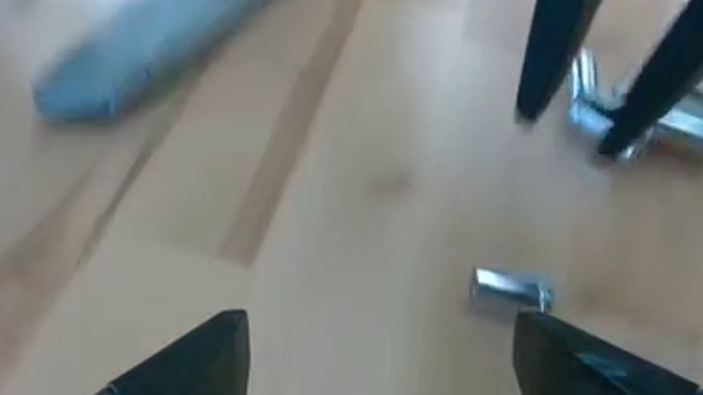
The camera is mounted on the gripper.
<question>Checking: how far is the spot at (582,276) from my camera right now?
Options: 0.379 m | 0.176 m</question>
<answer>0.176 m</answer>
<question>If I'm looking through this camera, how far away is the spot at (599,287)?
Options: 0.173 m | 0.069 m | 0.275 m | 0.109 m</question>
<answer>0.173 m</answer>
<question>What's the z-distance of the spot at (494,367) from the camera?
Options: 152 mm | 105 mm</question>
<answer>152 mm</answer>
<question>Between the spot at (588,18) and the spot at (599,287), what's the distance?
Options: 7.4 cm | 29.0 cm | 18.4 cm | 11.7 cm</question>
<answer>7.4 cm</answer>
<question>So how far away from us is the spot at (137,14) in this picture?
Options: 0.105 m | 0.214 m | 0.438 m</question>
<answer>0.214 m</answer>
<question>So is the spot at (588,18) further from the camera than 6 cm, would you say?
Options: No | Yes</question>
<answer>Yes</answer>
